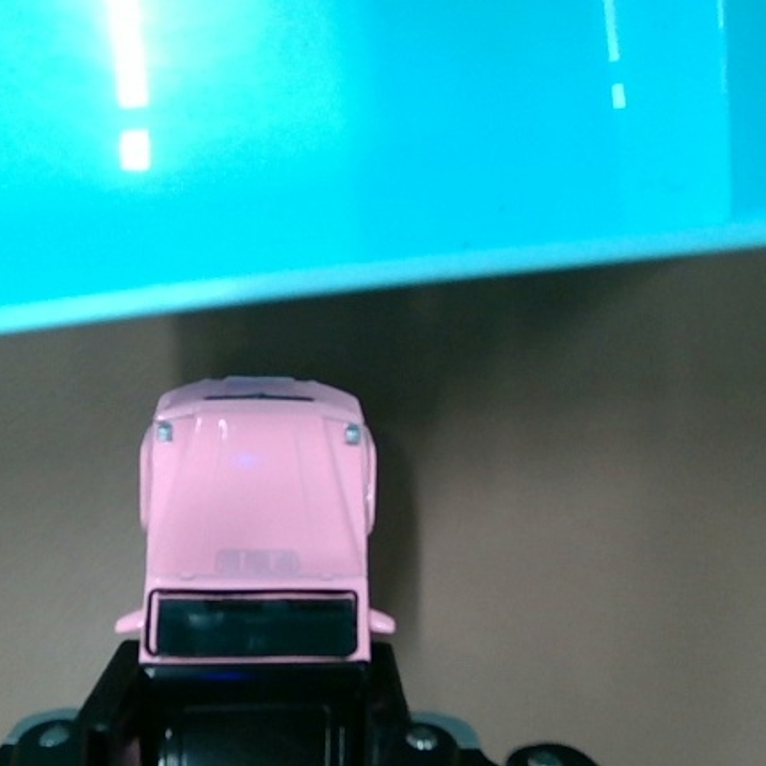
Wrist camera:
What's the grasp width for the pink jeep toy?
A. 51 mm
B. 25 mm
C. 105 mm
D. 12 mm
A

Camera-to-pink jeep toy range?
A. 156 mm
B. 341 mm
A

